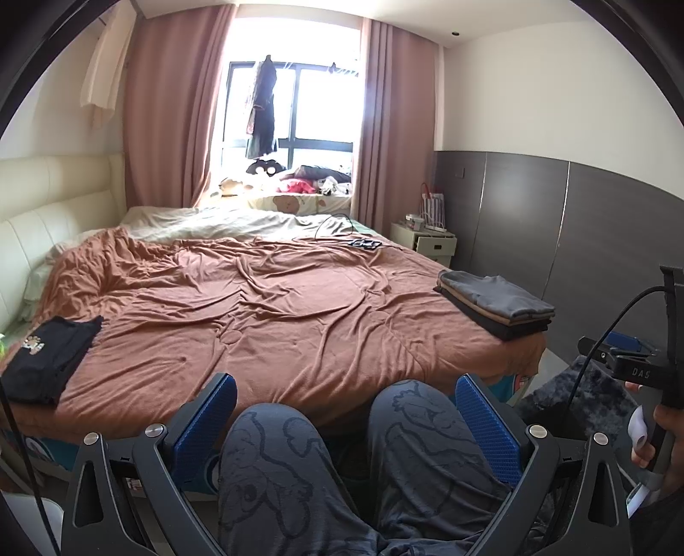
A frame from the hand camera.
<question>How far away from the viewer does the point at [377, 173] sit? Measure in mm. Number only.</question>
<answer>1954</answer>
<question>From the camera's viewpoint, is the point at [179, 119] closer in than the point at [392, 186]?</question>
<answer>yes</answer>
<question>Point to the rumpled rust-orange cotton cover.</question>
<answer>[264, 307]</answer>
